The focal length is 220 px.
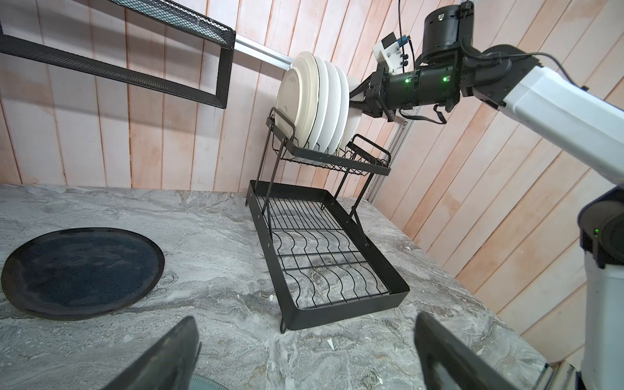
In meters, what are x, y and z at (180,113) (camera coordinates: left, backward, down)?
(0.315, -0.553, -0.207)

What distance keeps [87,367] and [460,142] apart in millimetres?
1034

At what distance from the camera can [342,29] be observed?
638 millimetres

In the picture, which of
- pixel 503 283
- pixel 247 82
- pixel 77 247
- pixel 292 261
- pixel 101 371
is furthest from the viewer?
pixel 503 283

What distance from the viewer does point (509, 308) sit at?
65.5 cm

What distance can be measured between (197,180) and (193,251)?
0.261 metres

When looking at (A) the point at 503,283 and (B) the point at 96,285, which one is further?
(A) the point at 503,283

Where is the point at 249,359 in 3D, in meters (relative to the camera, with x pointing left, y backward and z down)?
(0.084, -0.328, 0.222)

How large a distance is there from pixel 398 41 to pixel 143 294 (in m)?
0.612

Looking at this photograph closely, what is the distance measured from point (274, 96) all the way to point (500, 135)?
0.710 meters

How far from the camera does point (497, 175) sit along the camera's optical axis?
2.261 feet

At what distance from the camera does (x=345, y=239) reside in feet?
2.139

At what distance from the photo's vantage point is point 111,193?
0.515 metres

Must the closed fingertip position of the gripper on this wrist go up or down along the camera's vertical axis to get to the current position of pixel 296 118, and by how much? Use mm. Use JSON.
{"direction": "up", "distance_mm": 196}

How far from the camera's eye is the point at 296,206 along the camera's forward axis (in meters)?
0.723

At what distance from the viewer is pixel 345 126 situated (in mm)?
456

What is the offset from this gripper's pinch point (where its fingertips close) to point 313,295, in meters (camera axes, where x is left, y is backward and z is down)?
(-0.017, -0.368, 0.136)

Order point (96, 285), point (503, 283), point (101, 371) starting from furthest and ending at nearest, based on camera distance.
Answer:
point (503, 283), point (96, 285), point (101, 371)

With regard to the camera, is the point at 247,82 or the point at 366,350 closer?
the point at 366,350

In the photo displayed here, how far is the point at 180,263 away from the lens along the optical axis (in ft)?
1.395

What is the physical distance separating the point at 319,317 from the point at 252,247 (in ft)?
0.748

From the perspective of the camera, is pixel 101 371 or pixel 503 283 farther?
pixel 503 283

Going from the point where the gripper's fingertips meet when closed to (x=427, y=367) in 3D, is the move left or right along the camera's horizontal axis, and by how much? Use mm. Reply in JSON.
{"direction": "right", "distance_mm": 48}

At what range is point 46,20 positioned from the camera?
38.8 centimetres

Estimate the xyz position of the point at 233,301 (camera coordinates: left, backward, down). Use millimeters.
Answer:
(130, -395, 169)

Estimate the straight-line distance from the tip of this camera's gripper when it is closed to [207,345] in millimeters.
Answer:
311

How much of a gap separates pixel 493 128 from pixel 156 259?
3.210 feet
